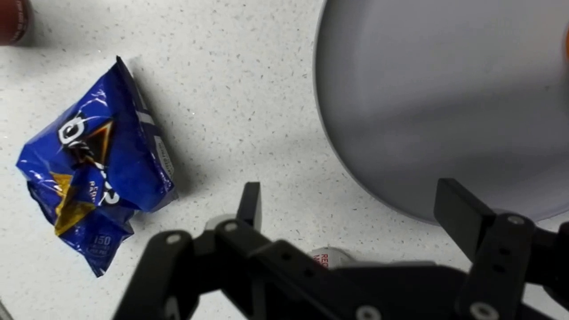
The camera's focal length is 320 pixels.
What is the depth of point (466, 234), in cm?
13.1
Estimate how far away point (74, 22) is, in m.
0.25
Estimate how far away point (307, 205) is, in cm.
29.3
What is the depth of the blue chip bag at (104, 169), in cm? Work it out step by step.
True size ~ 12.5 cm
Edge pixels: (49, 222), (154, 123)
Size in the image = sqrt((154 - 49)**2 + (222 - 123)**2) = 144 px
Distance from the camera = focal length * true size / size in the image = 320 * 12.5 / 144 = 27.8 cm
